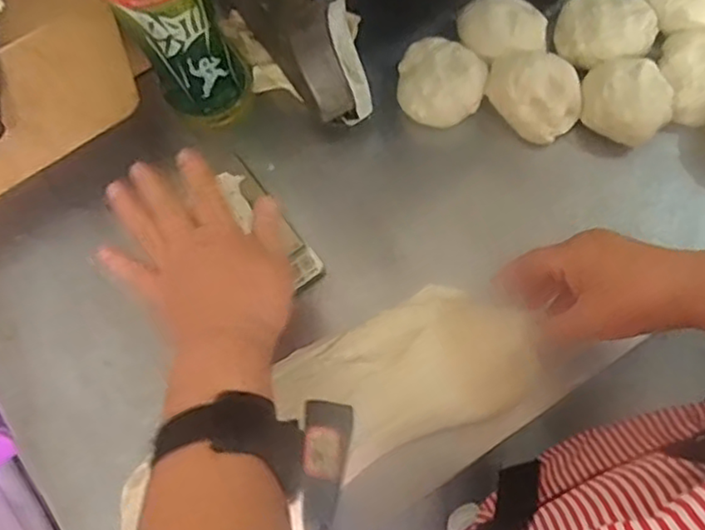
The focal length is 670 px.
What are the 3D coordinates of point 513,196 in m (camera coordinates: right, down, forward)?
(0.144, -0.060, 0.583)

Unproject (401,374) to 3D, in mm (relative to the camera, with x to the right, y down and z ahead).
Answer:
(35, 78, 466)

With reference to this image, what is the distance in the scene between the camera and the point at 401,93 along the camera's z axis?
1.842ft

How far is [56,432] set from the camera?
1.709 feet

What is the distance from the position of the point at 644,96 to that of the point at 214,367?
0.39 metres

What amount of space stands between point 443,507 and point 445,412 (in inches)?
34.53

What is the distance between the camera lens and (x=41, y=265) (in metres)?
0.57

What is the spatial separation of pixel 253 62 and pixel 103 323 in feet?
0.82

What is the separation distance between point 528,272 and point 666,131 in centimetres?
22.6

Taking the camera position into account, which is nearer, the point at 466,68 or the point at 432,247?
the point at 466,68

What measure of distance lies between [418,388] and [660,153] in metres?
0.29

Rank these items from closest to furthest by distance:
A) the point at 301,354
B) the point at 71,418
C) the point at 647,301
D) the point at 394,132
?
the point at 647,301, the point at 301,354, the point at 71,418, the point at 394,132

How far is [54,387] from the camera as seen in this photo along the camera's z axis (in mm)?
536

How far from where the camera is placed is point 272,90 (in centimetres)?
57.6

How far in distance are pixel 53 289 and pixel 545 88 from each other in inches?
16.79

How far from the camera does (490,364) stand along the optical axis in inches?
18.19

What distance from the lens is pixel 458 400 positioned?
1.516 ft

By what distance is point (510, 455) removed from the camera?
1.25 meters

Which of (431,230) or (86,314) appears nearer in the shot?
(86,314)

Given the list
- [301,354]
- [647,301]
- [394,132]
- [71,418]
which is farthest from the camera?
[394,132]

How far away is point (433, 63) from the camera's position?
550 mm

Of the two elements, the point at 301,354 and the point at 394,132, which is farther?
the point at 394,132

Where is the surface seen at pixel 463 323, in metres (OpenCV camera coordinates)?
(0.081, 0.042, 0.474)
